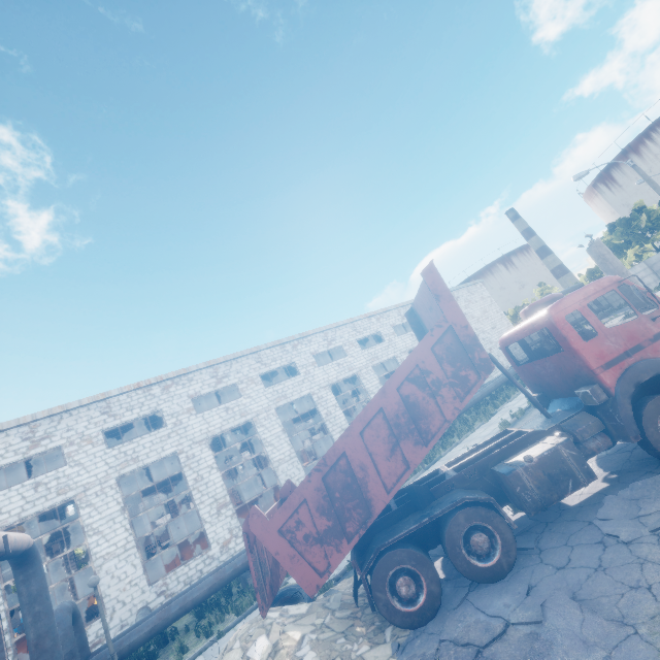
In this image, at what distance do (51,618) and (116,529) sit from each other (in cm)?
744

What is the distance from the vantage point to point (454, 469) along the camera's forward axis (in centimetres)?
756

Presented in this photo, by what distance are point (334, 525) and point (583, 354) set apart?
5949mm

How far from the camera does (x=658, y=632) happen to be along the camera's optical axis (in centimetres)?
372

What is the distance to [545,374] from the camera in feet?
26.6

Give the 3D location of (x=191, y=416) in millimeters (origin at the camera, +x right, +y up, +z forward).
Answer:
(-8058, -5003, 19172)

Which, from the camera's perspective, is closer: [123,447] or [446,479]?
[446,479]

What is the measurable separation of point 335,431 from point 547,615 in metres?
18.5

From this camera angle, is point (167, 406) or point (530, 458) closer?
point (530, 458)

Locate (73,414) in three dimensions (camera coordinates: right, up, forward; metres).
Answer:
(-13.08, -4.29, 16.84)

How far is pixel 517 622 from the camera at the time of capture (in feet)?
15.9

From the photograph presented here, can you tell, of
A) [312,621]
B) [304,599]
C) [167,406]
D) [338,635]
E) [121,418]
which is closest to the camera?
[338,635]

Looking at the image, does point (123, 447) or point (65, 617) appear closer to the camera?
point (65, 617)

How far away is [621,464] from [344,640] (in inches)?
276

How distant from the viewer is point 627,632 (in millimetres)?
3922

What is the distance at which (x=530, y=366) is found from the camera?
8523 mm

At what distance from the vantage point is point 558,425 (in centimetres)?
701

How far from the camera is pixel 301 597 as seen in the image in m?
8.30

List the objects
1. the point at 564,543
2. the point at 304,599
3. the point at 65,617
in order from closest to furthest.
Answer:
the point at 564,543, the point at 304,599, the point at 65,617

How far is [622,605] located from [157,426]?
1181 inches

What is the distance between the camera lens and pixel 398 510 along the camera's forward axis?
689 cm

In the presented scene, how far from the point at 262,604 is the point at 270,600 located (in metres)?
0.45

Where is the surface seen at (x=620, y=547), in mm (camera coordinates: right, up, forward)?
(4587, -3430, 5215)
